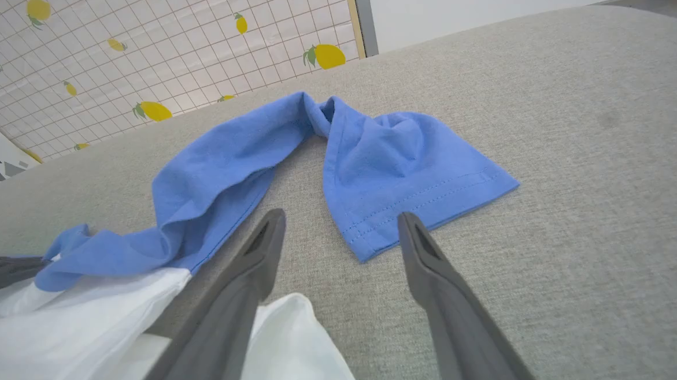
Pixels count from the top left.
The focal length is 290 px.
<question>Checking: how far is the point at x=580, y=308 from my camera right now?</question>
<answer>0.115m</answer>
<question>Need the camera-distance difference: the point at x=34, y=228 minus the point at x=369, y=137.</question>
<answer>0.084m</answer>
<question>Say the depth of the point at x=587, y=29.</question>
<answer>0.280m</answer>
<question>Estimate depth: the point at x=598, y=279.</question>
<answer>0.120m</answer>
